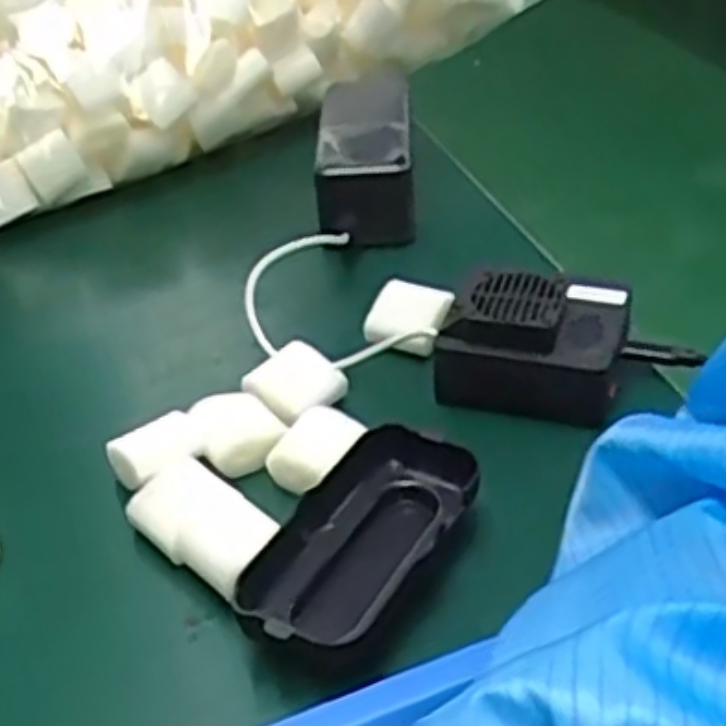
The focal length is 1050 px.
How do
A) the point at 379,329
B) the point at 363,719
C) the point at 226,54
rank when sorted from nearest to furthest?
the point at 363,719, the point at 379,329, the point at 226,54

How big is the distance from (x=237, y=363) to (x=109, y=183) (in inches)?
6.09

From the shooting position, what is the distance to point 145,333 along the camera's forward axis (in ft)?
1.984

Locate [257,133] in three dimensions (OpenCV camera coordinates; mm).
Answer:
(-73, -158, 719)

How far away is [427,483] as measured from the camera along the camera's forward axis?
421 millimetres

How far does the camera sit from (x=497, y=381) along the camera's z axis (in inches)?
18.22

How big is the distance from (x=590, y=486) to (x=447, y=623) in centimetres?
7.5

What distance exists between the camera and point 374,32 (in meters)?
0.714

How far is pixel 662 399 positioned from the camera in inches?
19.04

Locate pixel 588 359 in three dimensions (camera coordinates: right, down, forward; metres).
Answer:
(0.094, -0.002, 0.446)

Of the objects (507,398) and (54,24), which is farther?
(54,24)

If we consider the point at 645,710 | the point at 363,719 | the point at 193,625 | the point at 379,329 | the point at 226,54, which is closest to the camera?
the point at 645,710

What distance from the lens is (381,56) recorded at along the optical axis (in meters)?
0.716

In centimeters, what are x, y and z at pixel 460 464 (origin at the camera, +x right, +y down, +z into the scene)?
(3.8, 3.9, 40.8)

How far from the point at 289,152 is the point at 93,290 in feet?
0.603

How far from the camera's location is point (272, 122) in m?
0.722

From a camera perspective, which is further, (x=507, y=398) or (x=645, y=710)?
(x=507, y=398)

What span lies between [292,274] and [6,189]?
202 millimetres

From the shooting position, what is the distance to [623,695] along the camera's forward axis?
0.218 metres

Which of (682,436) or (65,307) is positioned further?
(65,307)

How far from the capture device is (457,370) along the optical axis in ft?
1.526

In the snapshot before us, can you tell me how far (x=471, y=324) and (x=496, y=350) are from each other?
0.050 ft

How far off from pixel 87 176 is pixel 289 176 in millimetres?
134
